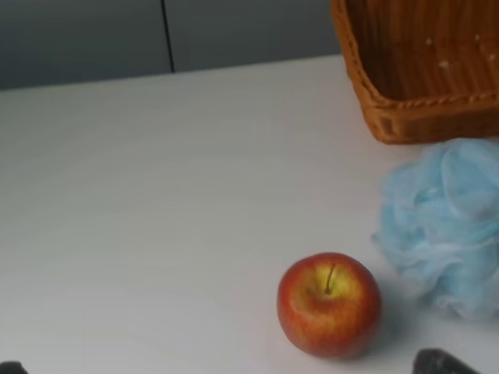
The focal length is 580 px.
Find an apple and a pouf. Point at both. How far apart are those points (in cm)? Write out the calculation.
Apple: pixel (329, 305), depth ≈ 42.6 cm
Pouf: pixel (446, 225), depth ≈ 42.7 cm
Difference in the image plane ≈ 10.2 cm
Depth difference = 42.7 - 42.6 = 0.1 cm
Straight-line distance = √(difference in the image plane² + depth difference²) = √(10.2² + 0.1²) = 10.2 cm
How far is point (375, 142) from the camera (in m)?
0.604
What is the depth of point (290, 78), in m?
0.675
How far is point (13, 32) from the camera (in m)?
0.741
